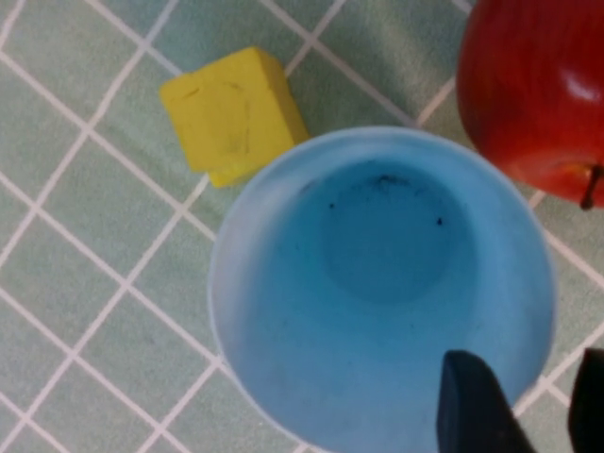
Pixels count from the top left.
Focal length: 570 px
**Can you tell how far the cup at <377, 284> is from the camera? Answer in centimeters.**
21.8 cm

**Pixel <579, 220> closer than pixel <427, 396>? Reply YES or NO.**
NO

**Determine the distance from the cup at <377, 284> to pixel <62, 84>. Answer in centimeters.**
15.3 cm

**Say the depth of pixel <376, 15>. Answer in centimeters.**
21.0 cm

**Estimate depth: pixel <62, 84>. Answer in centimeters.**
23.8 cm

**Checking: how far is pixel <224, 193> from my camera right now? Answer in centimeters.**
23.5 cm

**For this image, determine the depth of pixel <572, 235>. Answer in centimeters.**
21.6 cm

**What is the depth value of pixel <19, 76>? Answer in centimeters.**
24.1 cm

